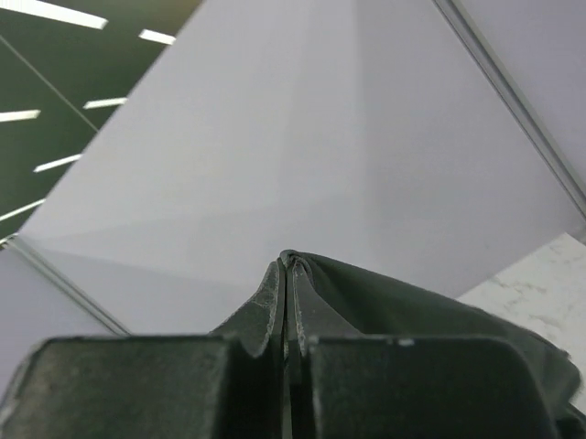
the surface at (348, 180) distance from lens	85 cm.
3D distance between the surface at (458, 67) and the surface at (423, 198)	29 cm.
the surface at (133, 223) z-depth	96 cm.
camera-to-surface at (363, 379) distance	3 cm.
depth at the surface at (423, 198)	85 cm.
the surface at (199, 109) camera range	82 cm.
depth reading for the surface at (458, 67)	73 cm.
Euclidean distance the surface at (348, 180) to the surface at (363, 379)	84 cm.
